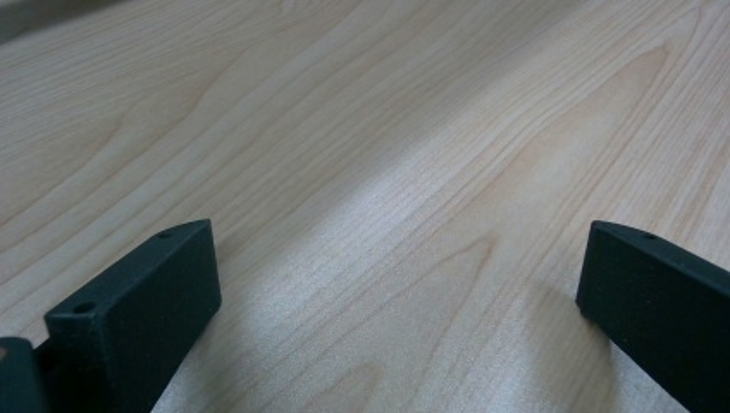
1. How much distance separates the camera from the spot at pixel (18, 322) (millimetres)?
89
2. How far is the spot at pixel (710, 250) from where the picture was taken (millimetres)?
115
3. What is the direct line distance between the spot at pixel (710, 250) and the spot at pixel (166, 215) (millimetres)?
172
4. What distance separates the spot at pixel (166, 215) from the camera (millimetres)?
121
